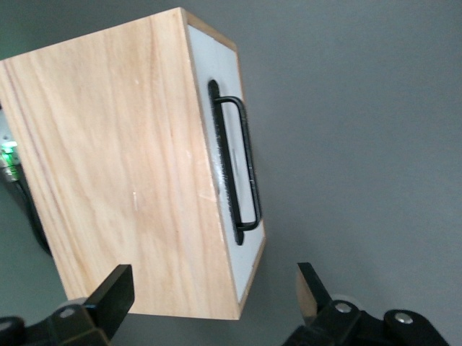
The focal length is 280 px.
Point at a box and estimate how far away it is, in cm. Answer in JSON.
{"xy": [123, 187], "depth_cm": 32.6}
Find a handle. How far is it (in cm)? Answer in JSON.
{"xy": [250, 163], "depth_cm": 33.1}
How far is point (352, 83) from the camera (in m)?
0.42
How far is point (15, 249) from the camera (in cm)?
64.9
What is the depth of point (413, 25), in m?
0.39
